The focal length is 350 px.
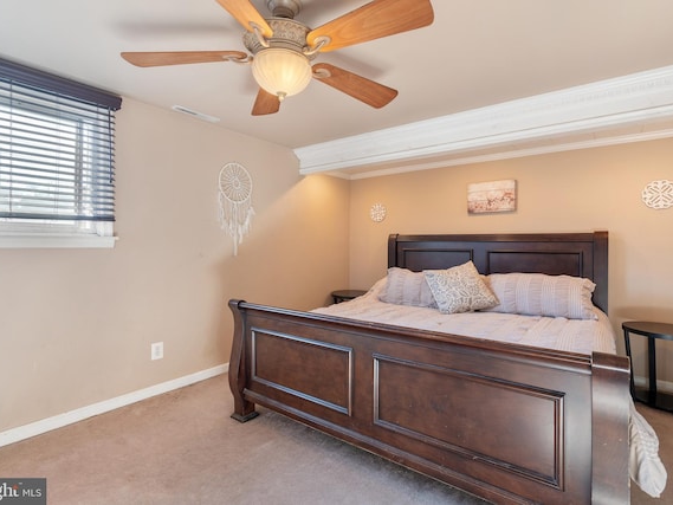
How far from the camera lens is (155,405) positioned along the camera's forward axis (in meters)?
2.64

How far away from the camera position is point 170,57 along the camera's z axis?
1551 millimetres

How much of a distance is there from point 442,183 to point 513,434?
299 cm

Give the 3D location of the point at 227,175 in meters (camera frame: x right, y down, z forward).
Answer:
(-0.99, -0.70, 3.26)

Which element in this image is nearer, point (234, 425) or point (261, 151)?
point (234, 425)

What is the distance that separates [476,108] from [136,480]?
3215mm

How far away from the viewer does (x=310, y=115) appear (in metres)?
2.90

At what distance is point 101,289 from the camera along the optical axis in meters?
2.52

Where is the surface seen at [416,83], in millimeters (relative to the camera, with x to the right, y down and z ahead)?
(534, -1118, 2322)

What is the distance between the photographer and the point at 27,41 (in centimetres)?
193

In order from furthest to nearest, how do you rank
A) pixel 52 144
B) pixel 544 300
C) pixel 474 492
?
pixel 544 300
pixel 52 144
pixel 474 492

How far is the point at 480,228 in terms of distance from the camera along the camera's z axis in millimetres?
3659

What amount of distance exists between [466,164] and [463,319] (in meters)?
1.93

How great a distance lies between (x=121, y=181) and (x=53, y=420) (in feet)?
5.40

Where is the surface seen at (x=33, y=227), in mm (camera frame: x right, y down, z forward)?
(-1880, -154, 2230)

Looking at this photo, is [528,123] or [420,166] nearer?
[528,123]

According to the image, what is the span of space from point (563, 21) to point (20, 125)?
10.1 feet

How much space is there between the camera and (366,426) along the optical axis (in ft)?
5.94

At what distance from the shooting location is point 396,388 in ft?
5.61

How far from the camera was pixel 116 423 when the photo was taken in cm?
236

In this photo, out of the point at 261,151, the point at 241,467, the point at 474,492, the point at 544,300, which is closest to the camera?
the point at 474,492

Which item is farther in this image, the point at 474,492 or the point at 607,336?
the point at 607,336

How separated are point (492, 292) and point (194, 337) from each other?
258 cm
